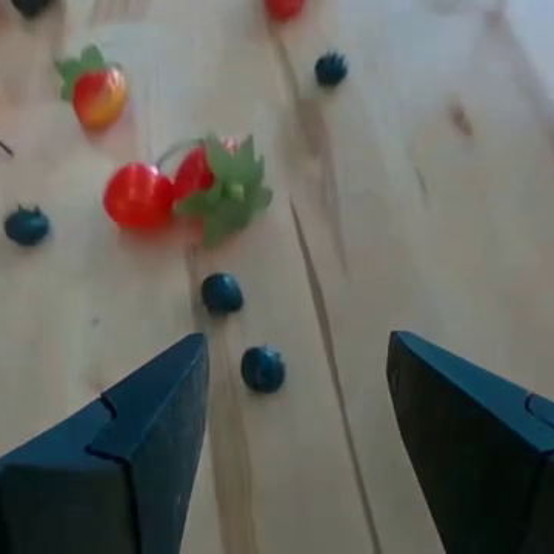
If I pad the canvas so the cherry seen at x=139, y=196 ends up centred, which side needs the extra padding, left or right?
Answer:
Left
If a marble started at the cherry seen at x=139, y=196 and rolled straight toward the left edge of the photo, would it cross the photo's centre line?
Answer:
No
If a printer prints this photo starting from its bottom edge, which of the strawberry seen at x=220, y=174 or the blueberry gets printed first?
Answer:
The blueberry
